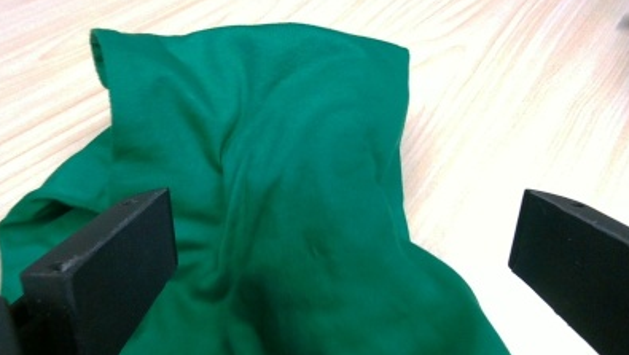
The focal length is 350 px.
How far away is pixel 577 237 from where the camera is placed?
0.070 m

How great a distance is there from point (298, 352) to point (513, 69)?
0.218 metres

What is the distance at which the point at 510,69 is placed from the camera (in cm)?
22.2

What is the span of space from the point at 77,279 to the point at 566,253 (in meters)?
0.090

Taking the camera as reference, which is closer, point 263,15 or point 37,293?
point 37,293

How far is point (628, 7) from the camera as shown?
0.268 meters

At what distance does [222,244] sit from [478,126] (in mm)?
152

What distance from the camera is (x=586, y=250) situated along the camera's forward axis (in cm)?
6.8

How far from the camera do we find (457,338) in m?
0.096

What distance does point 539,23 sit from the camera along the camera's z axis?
0.827 ft

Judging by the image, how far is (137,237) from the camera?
66 millimetres

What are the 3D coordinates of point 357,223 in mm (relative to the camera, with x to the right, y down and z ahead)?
(13, 14, 102)

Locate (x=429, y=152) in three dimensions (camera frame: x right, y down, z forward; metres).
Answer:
(0.060, -0.013, 0.182)

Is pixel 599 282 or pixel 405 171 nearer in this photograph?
pixel 599 282

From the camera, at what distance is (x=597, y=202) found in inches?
6.70

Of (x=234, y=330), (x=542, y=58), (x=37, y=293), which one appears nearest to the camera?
(x=37, y=293)

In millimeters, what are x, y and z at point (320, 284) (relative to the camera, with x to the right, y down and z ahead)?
(2, 30, 97)

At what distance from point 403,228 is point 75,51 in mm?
224

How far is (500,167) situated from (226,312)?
5.87 inches

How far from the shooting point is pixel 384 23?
24.3 cm

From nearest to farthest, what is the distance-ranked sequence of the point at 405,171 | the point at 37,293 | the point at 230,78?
the point at 37,293 < the point at 230,78 < the point at 405,171

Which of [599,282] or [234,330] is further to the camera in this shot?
[234,330]

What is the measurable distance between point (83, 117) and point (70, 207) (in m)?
0.064
